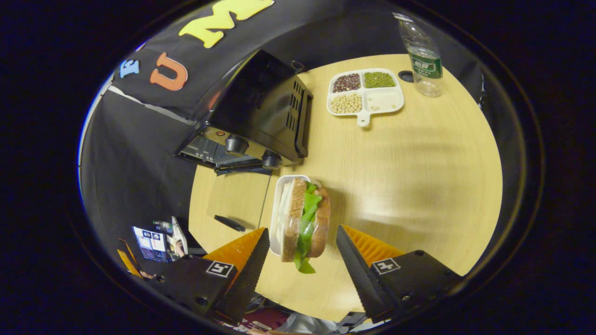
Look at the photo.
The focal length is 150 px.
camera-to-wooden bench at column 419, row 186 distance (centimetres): 17
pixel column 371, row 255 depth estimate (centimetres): 8
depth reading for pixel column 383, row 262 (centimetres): 6
